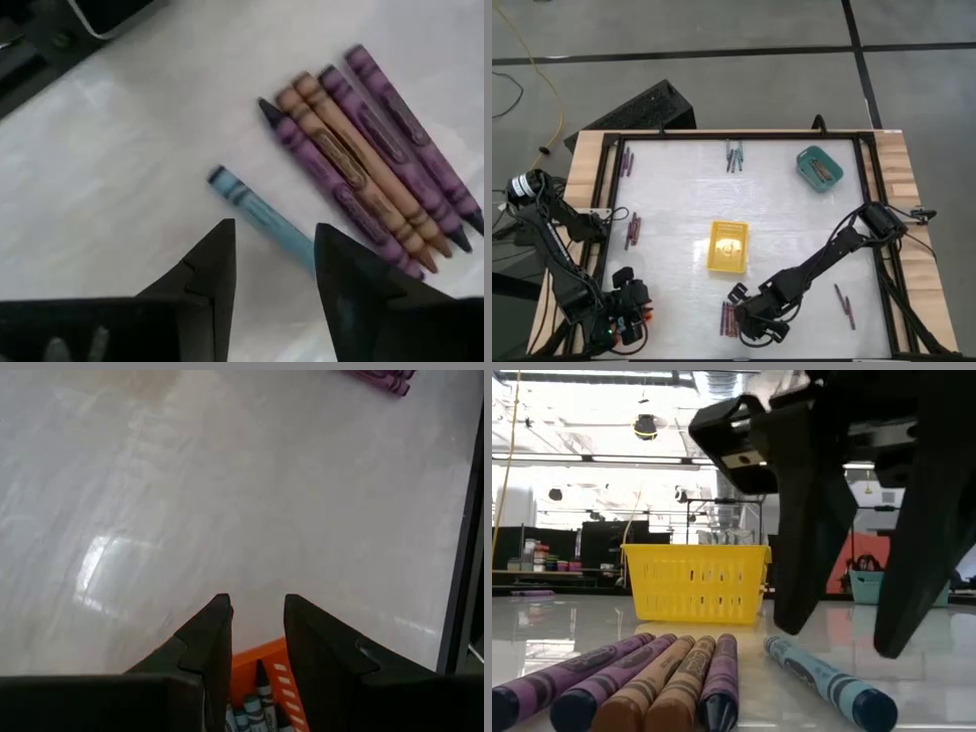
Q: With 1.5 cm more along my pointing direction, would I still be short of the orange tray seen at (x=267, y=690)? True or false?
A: True
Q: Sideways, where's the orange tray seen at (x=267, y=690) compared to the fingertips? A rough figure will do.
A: Right by 1 cm
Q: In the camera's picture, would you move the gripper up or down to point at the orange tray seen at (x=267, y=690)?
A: Down
